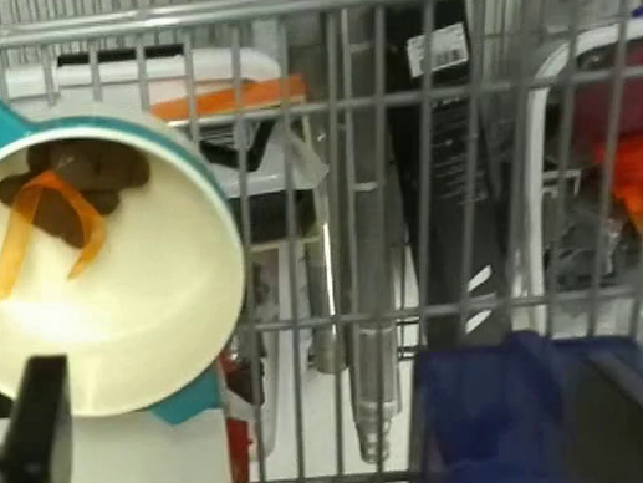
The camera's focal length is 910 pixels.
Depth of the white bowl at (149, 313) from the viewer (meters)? Close to 0.410 m.
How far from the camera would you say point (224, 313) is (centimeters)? Its depth is about 37.6 cm.
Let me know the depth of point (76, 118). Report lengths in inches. Its depth is about 13.6 in.
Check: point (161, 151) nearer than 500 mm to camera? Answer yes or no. Yes.
